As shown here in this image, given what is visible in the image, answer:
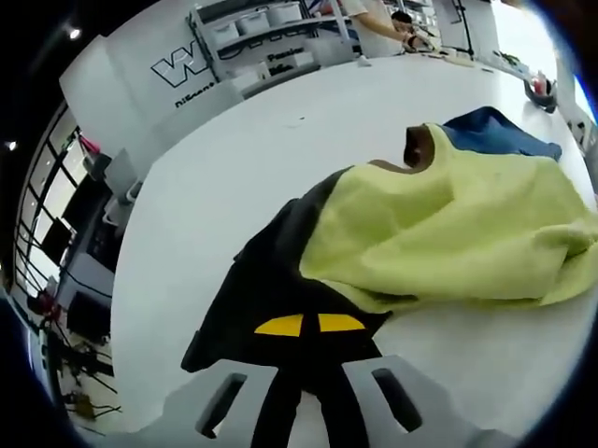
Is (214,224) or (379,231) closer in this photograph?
(379,231)

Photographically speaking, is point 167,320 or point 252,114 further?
point 252,114

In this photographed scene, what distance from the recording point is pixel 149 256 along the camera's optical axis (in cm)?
23.5

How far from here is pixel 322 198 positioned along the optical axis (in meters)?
0.13

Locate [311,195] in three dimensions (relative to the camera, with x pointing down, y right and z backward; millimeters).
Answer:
(-19, 6, -131)

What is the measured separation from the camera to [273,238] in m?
0.13

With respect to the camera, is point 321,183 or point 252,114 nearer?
point 321,183

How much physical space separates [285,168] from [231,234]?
0.11m

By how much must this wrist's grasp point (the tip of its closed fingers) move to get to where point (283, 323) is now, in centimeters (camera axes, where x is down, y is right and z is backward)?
(-0.1, -0.7, 3.5)

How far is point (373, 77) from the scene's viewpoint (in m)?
0.47

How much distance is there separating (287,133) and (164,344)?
0.36 metres

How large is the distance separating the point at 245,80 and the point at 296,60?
656 millimetres

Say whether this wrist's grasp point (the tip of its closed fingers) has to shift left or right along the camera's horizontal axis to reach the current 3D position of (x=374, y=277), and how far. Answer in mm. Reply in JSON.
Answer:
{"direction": "right", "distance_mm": 40}

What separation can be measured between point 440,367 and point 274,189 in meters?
0.23

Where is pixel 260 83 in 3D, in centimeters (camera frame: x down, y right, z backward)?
(-134.6, -41.2, -151.6)

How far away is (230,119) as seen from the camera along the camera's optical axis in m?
0.58

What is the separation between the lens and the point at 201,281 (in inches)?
6.86

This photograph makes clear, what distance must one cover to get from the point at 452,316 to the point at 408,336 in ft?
0.11

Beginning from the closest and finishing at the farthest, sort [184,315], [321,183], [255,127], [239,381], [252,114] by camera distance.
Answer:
1. [239,381]
2. [321,183]
3. [184,315]
4. [255,127]
5. [252,114]

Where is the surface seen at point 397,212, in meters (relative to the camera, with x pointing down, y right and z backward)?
(-0.007, 0.058, -0.113)

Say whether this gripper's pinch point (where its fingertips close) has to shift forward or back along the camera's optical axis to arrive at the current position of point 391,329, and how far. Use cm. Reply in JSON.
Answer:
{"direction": "back", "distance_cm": 2.2}

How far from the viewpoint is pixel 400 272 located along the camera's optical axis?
93 millimetres

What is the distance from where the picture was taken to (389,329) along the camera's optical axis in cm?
10.3

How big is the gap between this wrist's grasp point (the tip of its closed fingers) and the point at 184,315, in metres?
0.12

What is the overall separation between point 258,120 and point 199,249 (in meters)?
0.37

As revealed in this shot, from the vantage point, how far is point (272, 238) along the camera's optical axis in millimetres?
126

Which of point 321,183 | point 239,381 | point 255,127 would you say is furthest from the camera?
point 255,127
